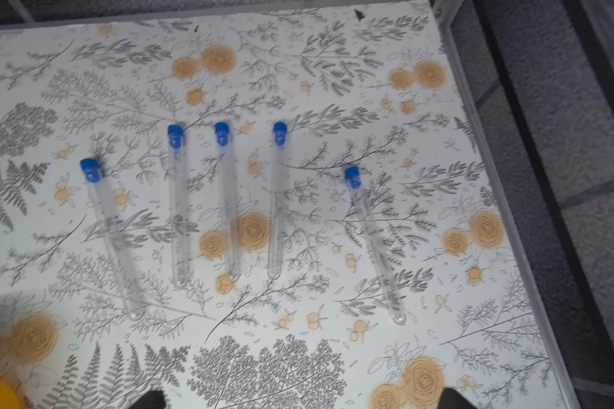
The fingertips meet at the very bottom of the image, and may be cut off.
**Question:** Relative to the gripper's current aim, how far over and up or down is the test tube at x=357, y=191 (centimeters)? Round it. Format: JSON Positive means left and down.
**Answer:** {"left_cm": -7, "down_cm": 0}

**Question:** How far should you strafe to line up with the blue tube cap at x=222, y=128 (centimeters)? Round it. Format: JSON Positive means left.
**Answer:** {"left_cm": 8}

**Question:** Should the arm shift up or down, in the image from its camera, to be aimed at the blue tube cap at x=222, y=128? Format: JSON
**Answer:** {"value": "up"}

**Question:** Looking down the gripper's axis, how far ahead of the tips is the test tube at x=357, y=191 (centimeters)? Round it. Format: JSON
**Answer:** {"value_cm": 24}

**Question:** Still short of the blue tube cap at x=222, y=128 after the jaws advance 60 cm straight ahead? Format: JSON
**Answer:** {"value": false}

